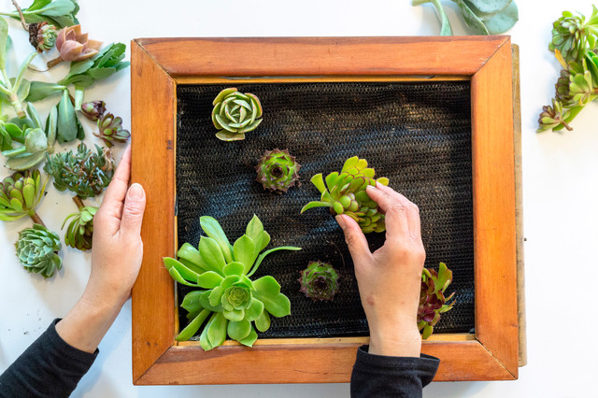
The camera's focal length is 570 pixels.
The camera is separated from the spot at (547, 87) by 85.2 centimeters.
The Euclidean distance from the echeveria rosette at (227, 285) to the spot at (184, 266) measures 6.2 centimeters.
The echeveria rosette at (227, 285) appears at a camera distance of 69.3 centimeters.
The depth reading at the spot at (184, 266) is 71.1 centimeters.
